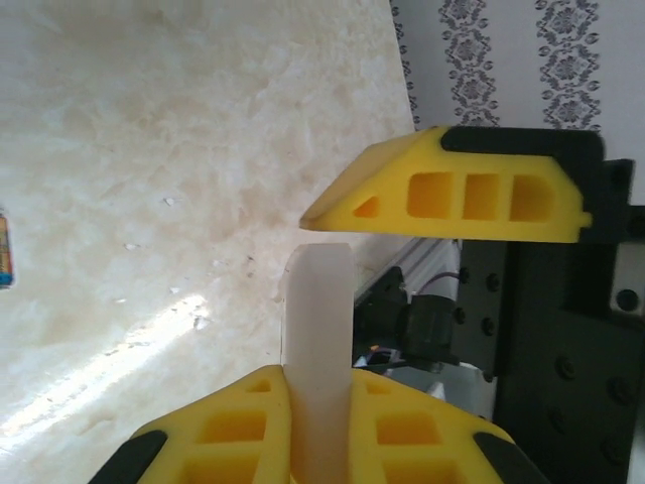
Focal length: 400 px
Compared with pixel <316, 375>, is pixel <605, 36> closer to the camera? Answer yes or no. no
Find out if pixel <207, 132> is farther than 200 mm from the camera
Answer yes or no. yes
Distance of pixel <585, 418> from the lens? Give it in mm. 109
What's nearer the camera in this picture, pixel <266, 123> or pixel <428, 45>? pixel <266, 123>
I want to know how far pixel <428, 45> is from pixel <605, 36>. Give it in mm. 239
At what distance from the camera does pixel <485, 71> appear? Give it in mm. 606
